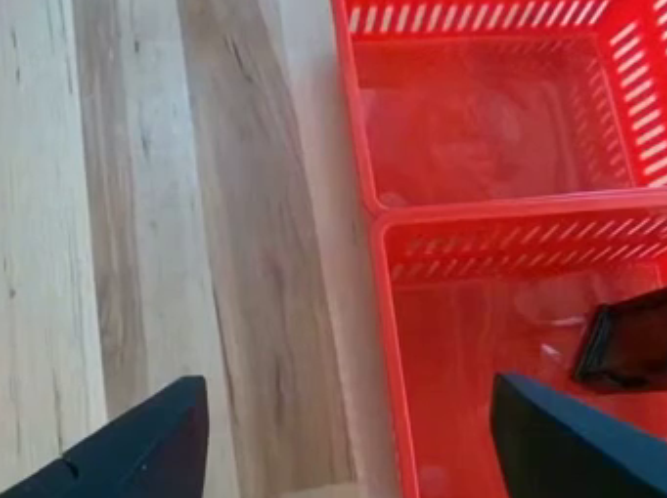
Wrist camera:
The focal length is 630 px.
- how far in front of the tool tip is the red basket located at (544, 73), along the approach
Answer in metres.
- 0.21 metres
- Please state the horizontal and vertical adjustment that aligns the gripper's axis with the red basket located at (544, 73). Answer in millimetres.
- 101 millimetres right, 47 millimetres up
